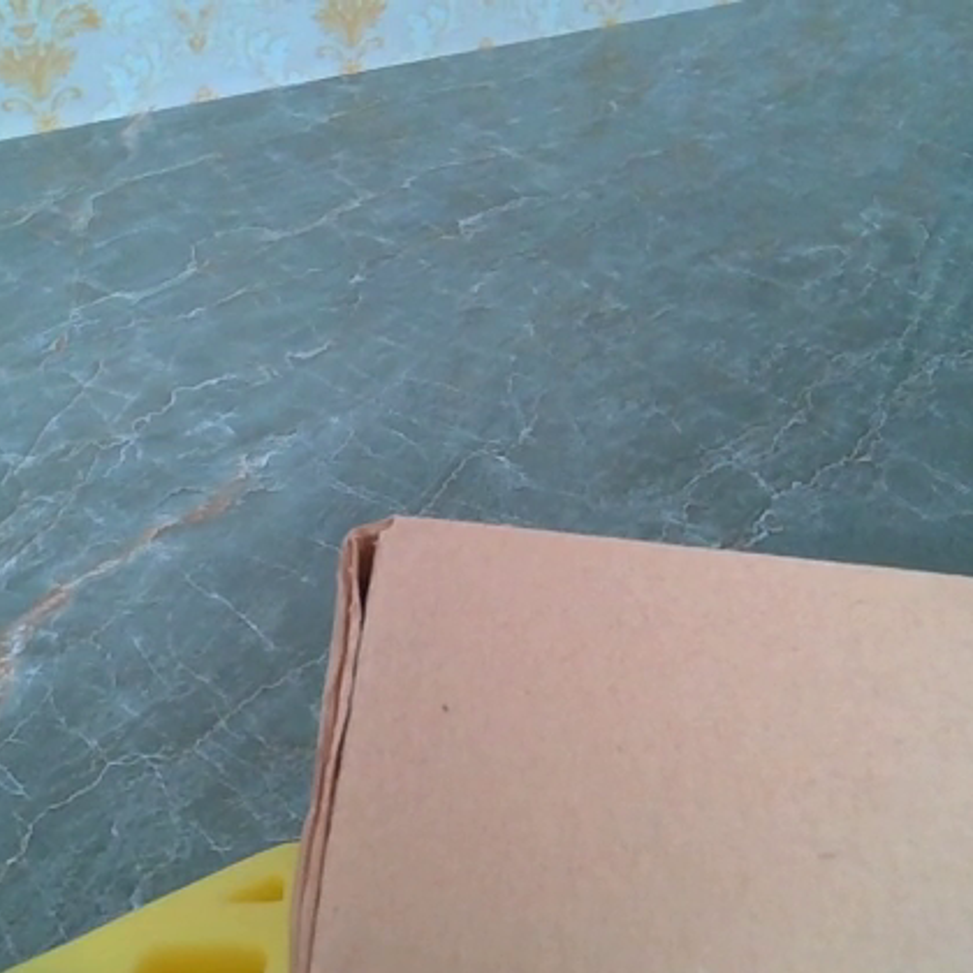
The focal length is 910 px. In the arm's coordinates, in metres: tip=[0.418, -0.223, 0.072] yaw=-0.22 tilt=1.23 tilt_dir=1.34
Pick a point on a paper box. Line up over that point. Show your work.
Paper box: pixel (740, 823)
Where the gripper would land: (366, 895)
Gap right in the image ≈ 0.023 m
Gap up in the image ≈ -0.013 m (measured parallel to the ground, though from here the point appears above the landing spot)
Image right, in the arm's axes = (cos(yaw), sin(yaw)) = (cos(-0.22), sin(-0.22)) = (0.976, -0.218)
Image up, in the arm's axes = (-sin(yaw), cos(yaw)) = (0.218, 0.976)
Move = gap right * image right + gap up * image up = 0.023 * (0.976, -0.218) + (-0.013) * (0.218, 0.976) = (0.020, -0.018) m
Target = tip + move = (0.418, -0.223) + (0.020, -0.018) = (0.438, -0.241) m
Distance to move = sqrt(0.020^2 + (-0.018)^2) = 0.027 m
Lined up to begin with (within 0.02 m)? 0.027 >= 0.02, so no
